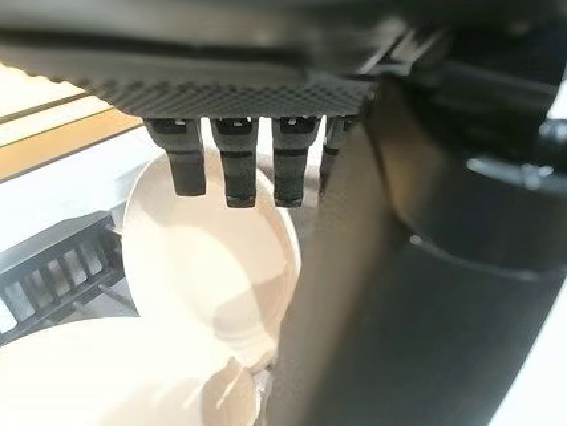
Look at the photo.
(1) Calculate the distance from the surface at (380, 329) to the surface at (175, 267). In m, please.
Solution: Roughly 0.389 m.
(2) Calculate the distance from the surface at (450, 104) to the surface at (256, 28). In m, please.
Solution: Roughly 0.026 m.
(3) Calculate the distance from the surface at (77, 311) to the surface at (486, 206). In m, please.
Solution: Roughly 0.463 m.
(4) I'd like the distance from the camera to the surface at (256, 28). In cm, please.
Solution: About 5.2 cm.
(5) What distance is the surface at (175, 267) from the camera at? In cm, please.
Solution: 41.9 cm from the camera.
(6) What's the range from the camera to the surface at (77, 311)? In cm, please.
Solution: Looks like 42.7 cm.
